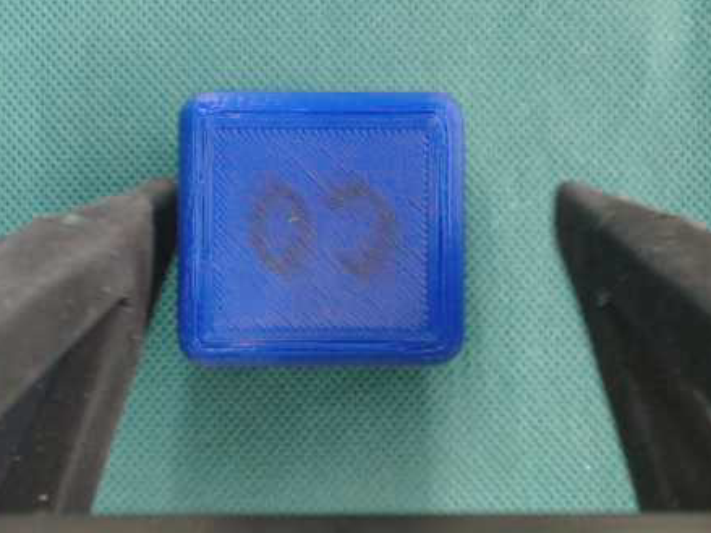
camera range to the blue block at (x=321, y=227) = 140 mm.
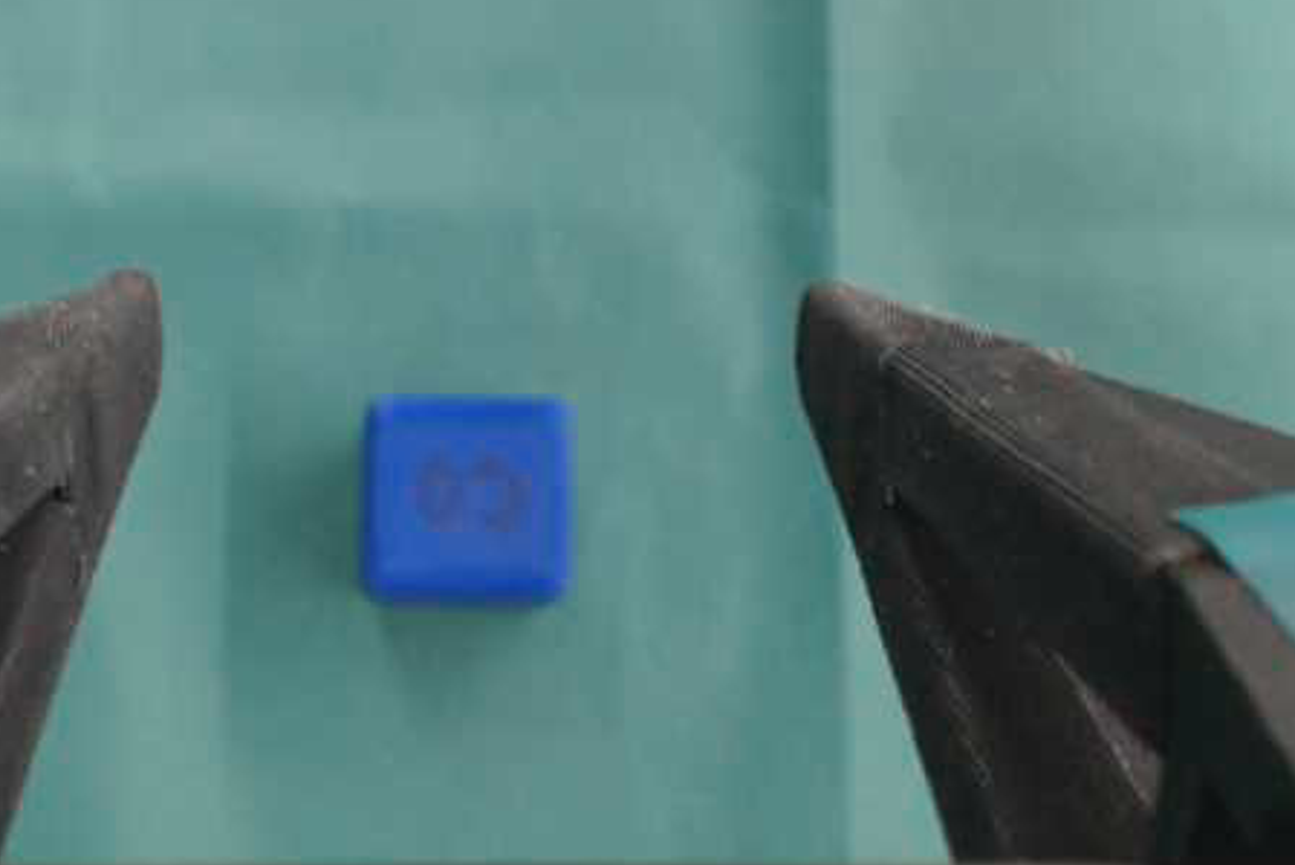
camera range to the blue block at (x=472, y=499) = 348 mm.
